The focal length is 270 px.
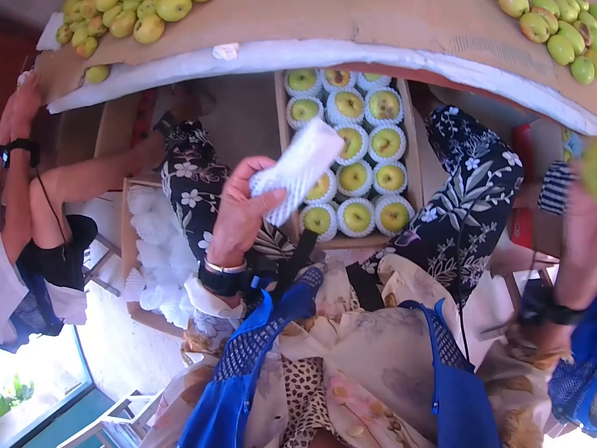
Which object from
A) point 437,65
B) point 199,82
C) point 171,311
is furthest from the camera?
point 199,82

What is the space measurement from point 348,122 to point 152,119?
727 mm

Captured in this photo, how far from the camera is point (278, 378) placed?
0.213 metres

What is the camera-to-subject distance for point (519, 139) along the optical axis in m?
0.580

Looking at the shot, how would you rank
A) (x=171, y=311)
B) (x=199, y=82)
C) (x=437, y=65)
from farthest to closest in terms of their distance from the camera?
(x=199, y=82)
(x=171, y=311)
(x=437, y=65)

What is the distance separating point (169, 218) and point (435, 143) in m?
0.672

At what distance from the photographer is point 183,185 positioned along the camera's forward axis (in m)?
0.463

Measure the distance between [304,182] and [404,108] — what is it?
0.360m

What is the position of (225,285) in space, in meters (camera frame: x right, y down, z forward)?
(-0.093, 0.077, 0.322)

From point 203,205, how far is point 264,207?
213 millimetres

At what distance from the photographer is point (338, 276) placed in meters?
0.384

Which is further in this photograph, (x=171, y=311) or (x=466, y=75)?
(x=171, y=311)

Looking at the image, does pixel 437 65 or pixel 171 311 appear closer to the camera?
pixel 437 65

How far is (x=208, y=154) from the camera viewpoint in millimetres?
539

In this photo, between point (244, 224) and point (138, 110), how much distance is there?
717 millimetres

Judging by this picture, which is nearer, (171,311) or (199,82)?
(171,311)

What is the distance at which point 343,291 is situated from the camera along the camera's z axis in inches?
13.35

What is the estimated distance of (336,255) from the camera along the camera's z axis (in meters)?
0.763

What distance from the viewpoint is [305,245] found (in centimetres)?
51.5

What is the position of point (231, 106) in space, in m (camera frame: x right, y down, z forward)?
(-0.213, -0.365, 0.760)

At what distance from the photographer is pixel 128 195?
57.0cm

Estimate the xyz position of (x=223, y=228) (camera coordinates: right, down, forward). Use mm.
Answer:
(-88, 6, 303)

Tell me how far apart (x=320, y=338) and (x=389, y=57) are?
368 mm
